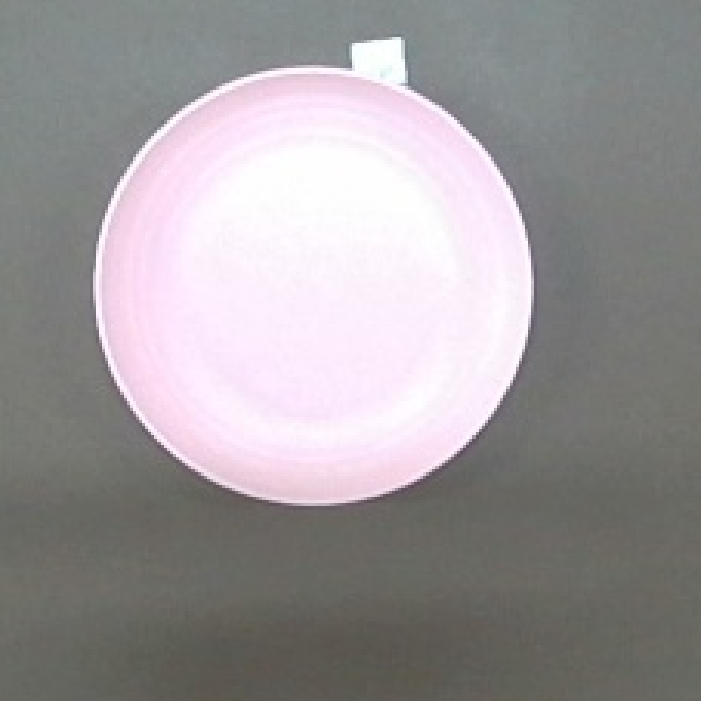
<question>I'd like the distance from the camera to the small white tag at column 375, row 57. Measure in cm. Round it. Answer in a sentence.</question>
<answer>From the lens, the small white tag at column 375, row 57 is about 55 cm away.</answer>
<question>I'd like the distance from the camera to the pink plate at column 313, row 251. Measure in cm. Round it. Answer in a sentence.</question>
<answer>From the lens, the pink plate at column 313, row 251 is about 56 cm away.</answer>
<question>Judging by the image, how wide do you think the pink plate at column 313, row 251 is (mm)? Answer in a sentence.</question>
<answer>The real-world width of the pink plate at column 313, row 251 is close to 196 mm.</answer>
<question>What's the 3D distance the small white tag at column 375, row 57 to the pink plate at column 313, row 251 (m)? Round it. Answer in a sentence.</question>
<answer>Taking depth into account, the small white tag at column 375, row 57 and the pink plate at column 313, row 251 are 0.09 m apart.</answer>
